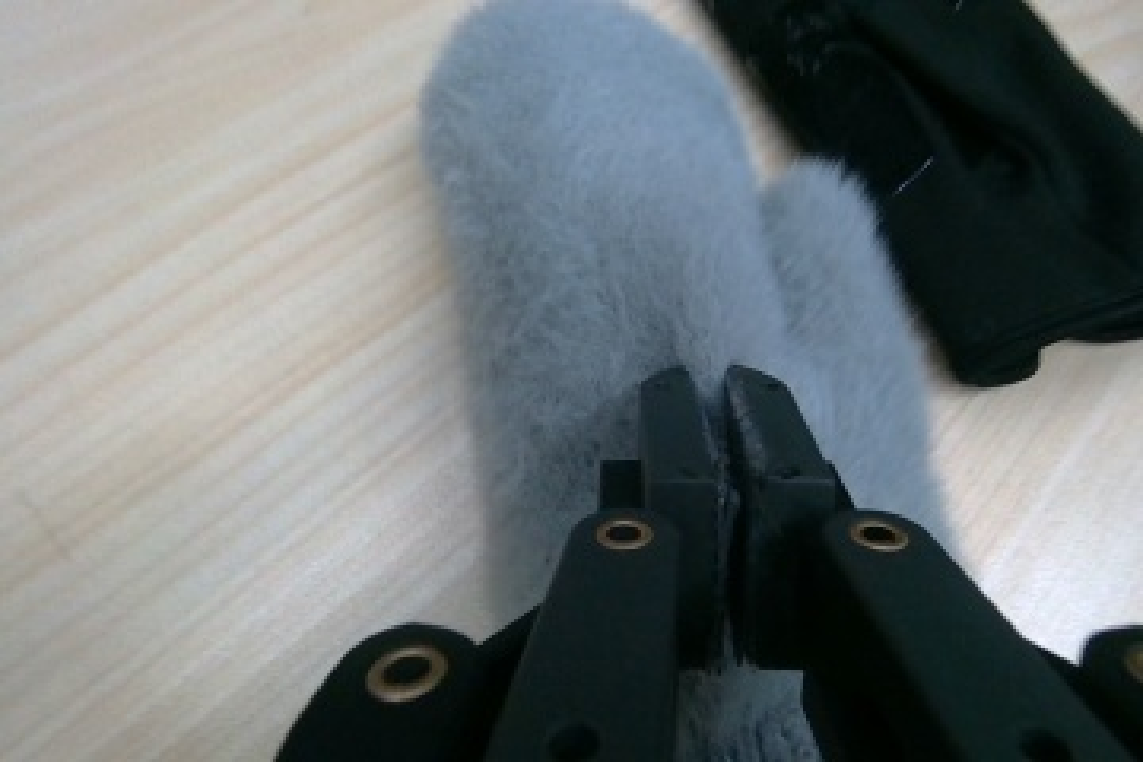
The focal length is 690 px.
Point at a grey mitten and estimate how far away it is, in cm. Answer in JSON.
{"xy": [639, 268], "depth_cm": 13.5}
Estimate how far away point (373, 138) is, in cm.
18.2
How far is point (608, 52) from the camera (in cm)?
17.0
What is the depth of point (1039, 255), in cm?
15.6
